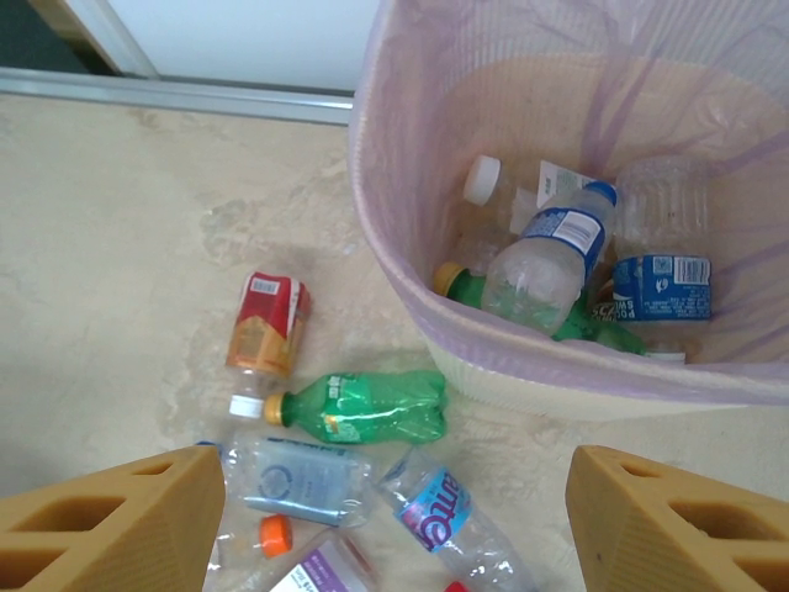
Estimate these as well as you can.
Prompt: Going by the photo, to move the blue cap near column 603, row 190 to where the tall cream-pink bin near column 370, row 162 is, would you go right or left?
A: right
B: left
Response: B

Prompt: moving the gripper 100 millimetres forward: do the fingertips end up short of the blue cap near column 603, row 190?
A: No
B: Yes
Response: B

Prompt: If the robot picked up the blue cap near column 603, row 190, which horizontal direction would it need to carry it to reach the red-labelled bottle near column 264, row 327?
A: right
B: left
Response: B

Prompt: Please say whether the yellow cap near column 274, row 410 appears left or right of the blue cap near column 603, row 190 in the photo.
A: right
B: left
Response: B

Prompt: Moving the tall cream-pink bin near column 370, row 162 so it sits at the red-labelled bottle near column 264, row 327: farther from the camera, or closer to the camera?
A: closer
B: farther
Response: B

